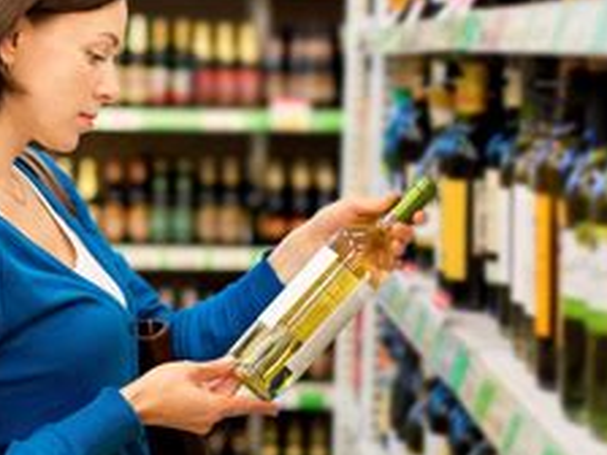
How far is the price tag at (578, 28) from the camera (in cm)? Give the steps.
Edge pixels: (587, 0), (572, 54)
True size ≈ 5.1 cm
Size in the image = √((587 - 572)² + (54 - 0)²) = 56 px
Focal length ≈ 2700 px
Distance from the camera = focal length × true size / size in the image = 2700 × 5.1 / 56 = 245.9 cm
